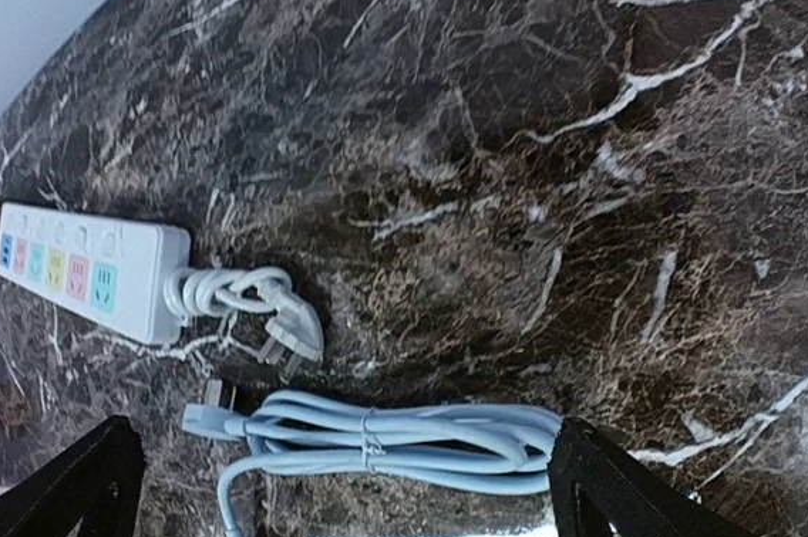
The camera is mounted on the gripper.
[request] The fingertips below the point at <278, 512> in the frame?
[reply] No.
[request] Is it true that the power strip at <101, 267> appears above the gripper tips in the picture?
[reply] Yes.
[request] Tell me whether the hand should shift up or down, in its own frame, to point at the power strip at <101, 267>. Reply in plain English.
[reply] The gripper should go down.
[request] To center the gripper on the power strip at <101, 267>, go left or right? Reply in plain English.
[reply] Easy: left.
